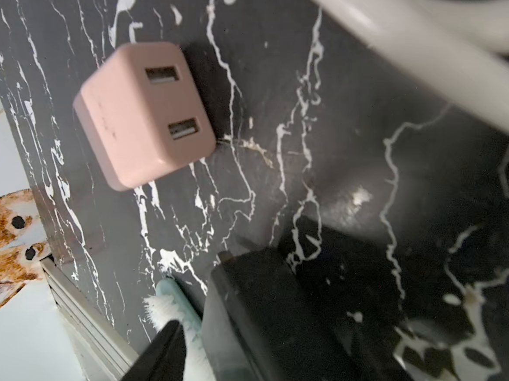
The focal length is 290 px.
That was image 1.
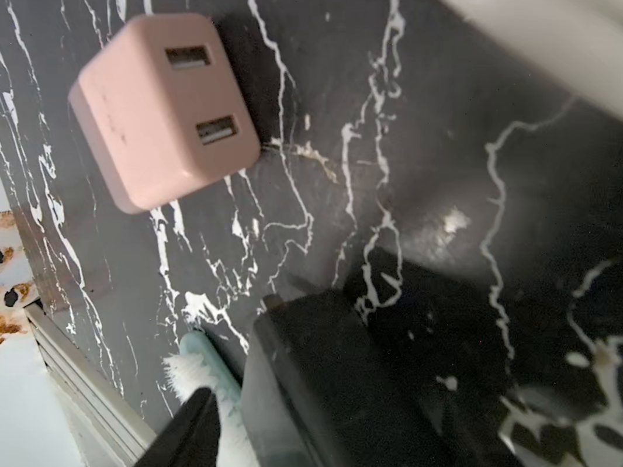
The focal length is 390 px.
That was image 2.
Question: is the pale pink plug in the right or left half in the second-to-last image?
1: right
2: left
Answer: 2

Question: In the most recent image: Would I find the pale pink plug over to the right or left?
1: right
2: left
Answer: 2

